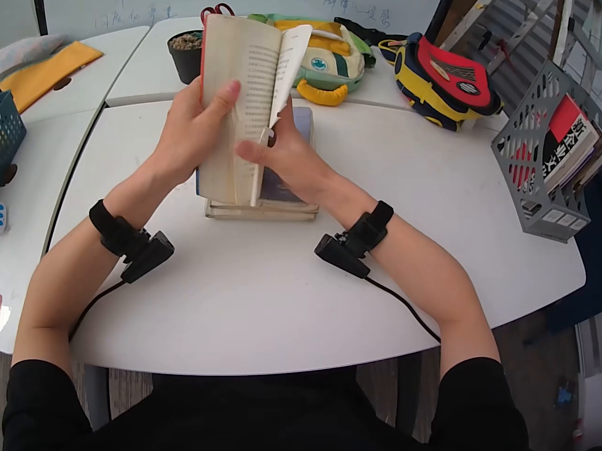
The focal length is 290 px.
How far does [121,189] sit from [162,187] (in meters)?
0.043

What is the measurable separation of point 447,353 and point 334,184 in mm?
234

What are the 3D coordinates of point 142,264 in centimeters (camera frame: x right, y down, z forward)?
(-18.0, 4.5, 28.8)

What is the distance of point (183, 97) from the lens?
24.8 centimetres

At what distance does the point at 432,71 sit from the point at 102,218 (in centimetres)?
65.6

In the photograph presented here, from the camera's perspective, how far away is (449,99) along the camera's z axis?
0.516m

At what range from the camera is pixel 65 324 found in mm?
221

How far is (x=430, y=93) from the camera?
52.9 centimetres

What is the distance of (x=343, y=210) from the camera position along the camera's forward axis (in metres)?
0.316

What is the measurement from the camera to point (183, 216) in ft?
1.228

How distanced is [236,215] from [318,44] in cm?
49.1

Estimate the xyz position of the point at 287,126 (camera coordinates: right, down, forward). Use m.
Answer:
(-0.014, -0.112, 0.313)

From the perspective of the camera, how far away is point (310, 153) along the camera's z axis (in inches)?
11.99

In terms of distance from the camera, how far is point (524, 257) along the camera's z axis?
451mm

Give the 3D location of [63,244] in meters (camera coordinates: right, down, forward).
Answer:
(-0.239, 0.020, 0.215)

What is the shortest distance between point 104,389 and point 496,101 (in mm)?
962

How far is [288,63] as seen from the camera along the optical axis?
26.2cm

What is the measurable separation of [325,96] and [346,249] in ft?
1.127
